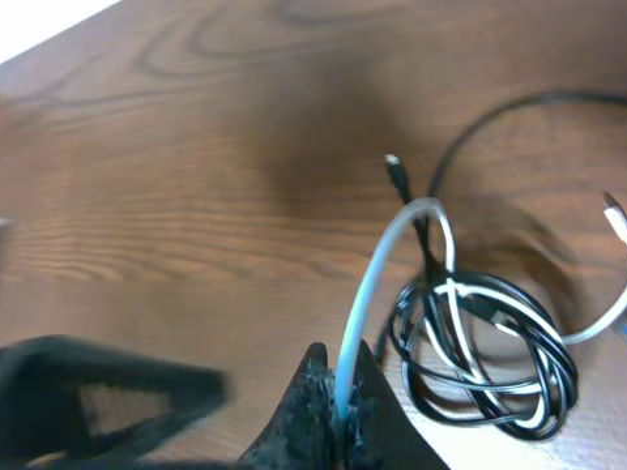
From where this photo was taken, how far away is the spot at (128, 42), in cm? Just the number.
50.9
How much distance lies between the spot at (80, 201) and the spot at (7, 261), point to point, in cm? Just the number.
18.7
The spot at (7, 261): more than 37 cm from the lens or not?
Yes.
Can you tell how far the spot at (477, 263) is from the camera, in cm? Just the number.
27.7
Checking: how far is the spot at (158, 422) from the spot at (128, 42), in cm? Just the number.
47.9
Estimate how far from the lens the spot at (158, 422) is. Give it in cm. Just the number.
17.8
